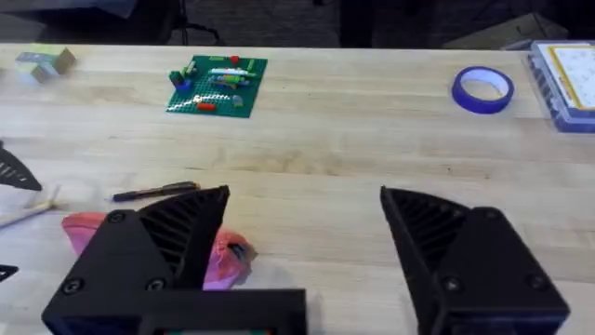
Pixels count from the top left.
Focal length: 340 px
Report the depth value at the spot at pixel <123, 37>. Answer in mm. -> 1367 mm
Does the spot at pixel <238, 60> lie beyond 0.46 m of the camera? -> yes
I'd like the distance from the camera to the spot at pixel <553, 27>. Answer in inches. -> 66.6 in
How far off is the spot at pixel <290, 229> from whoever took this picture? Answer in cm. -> 48.4 cm
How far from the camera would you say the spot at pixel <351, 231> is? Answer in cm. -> 47.8 cm
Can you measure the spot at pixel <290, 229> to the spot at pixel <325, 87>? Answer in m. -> 0.294 m
